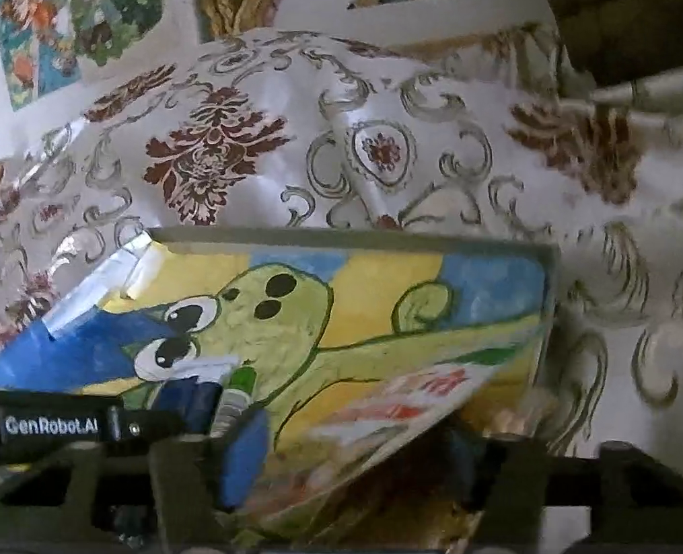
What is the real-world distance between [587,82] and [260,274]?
19.04 inches

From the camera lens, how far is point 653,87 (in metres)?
0.388

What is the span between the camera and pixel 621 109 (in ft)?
1.314

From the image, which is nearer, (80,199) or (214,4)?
(80,199)

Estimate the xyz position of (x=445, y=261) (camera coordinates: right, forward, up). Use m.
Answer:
(0.065, 0.312, 0.010)

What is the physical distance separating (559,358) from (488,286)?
0.080 metres

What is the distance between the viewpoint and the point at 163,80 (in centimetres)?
65.2

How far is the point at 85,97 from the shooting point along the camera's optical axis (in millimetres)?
970

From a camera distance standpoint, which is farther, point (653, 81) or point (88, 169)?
point (88, 169)

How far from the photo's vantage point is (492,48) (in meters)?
0.694

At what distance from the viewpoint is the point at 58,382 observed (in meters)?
0.328

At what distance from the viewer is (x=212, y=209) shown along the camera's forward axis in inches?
17.07

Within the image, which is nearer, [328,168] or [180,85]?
[328,168]

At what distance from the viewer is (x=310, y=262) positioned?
35.9 centimetres

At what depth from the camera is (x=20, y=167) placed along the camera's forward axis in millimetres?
654

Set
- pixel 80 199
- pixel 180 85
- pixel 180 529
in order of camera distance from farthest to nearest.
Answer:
pixel 180 85
pixel 80 199
pixel 180 529

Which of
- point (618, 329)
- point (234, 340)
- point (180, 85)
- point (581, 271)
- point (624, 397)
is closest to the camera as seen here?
point (624, 397)

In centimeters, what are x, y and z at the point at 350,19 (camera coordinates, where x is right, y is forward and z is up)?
(1.6, 83.5, 47.7)

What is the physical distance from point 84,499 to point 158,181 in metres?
0.460

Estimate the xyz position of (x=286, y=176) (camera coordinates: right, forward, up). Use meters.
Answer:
(-0.049, 0.438, 0.090)

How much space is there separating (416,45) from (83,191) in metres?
0.604

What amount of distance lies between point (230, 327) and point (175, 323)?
5.2 cm

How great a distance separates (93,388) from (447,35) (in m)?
0.808
